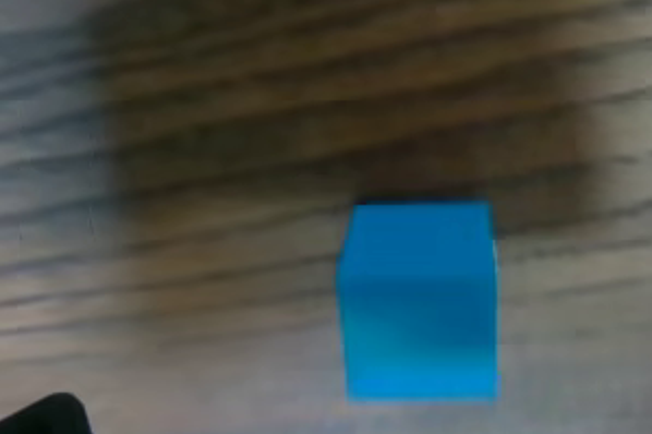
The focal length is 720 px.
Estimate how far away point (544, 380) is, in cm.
15.4
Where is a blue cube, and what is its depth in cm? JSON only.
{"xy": [419, 280], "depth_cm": 11.5}
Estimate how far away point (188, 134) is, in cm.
13.0
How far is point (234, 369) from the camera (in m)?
0.153
